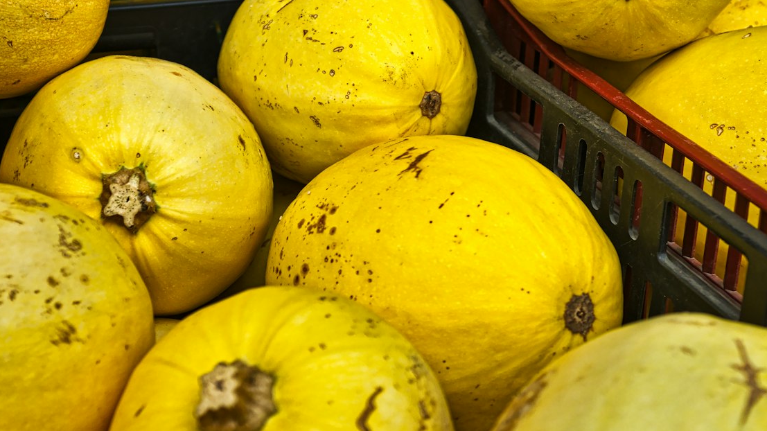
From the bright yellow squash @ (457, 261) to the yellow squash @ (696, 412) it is 0.191 m.
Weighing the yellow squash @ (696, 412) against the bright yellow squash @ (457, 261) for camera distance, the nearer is the yellow squash.
